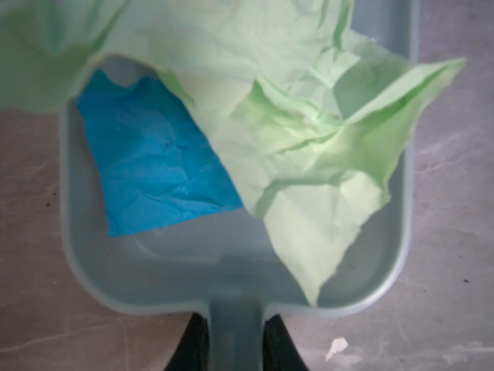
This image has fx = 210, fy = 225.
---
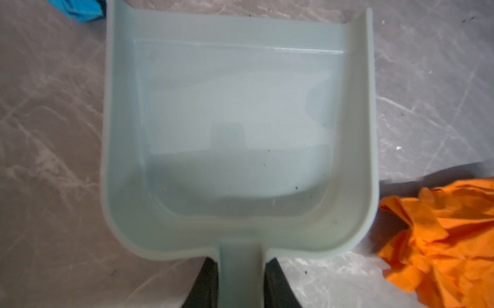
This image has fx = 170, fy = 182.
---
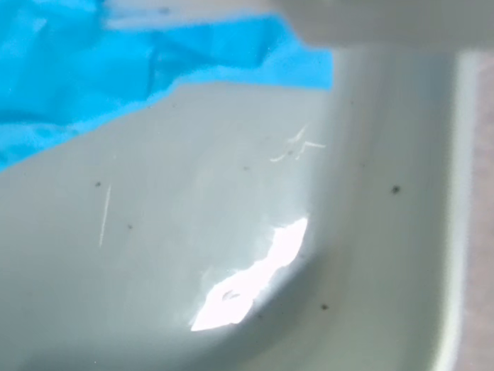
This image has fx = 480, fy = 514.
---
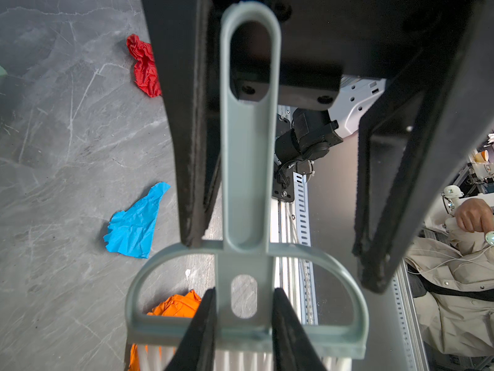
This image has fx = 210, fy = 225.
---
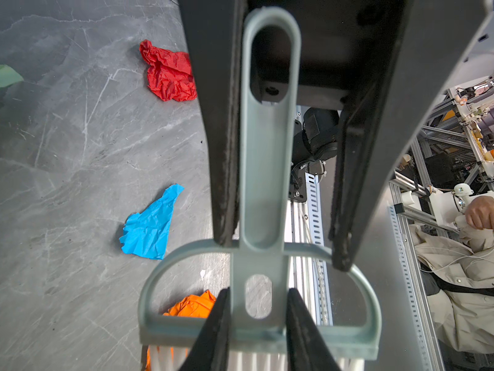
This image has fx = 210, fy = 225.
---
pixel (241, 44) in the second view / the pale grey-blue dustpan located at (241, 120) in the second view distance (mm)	38
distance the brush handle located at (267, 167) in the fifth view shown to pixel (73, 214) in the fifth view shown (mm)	270
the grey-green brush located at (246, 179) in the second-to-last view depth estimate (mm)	75
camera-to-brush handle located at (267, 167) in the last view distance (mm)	73
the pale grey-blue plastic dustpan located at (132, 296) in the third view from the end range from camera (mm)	92
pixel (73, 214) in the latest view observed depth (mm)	248
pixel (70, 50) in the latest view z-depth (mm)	296
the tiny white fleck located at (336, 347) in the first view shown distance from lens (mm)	107
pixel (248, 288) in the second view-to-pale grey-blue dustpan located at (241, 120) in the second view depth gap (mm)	24
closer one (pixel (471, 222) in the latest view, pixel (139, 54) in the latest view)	pixel (139, 54) in the latest view
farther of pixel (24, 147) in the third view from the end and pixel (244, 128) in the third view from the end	pixel (244, 128) in the third view from the end
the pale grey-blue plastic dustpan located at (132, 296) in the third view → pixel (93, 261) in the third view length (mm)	10
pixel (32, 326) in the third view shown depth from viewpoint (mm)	85
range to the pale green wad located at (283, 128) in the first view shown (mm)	60
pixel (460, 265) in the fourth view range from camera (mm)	740
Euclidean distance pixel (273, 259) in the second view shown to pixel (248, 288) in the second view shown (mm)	16
